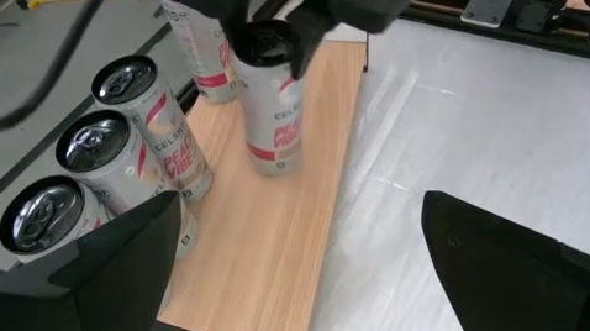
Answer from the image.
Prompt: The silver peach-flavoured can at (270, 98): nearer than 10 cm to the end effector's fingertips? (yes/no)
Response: No.

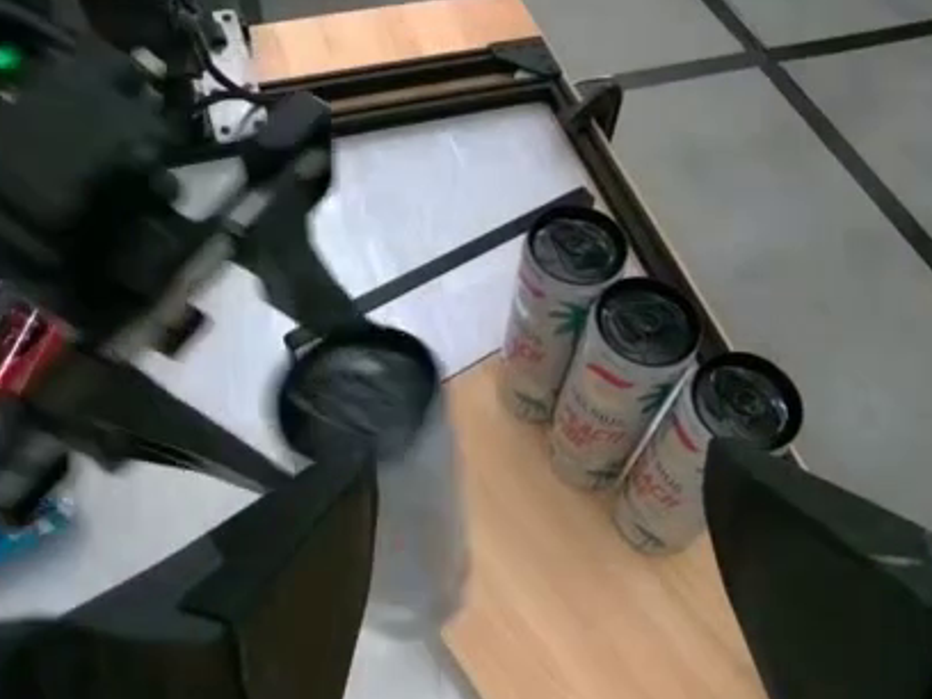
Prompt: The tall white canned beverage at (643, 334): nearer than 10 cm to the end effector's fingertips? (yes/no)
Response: No.

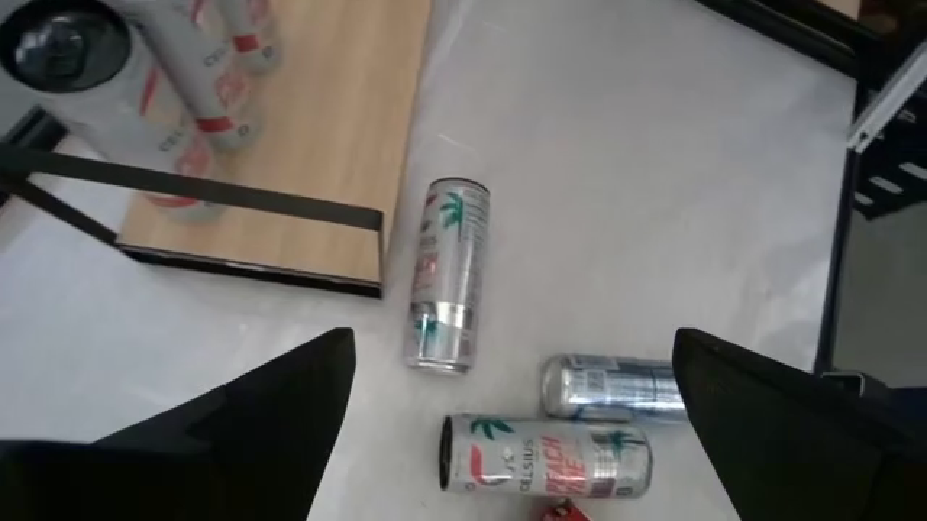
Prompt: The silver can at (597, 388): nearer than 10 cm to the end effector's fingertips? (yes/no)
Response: No.

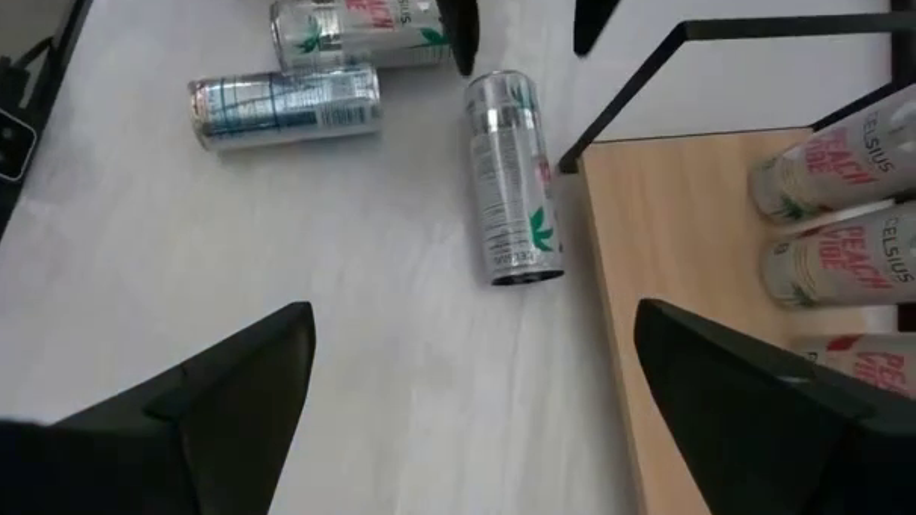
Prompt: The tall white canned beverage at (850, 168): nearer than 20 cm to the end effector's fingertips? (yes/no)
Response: No.

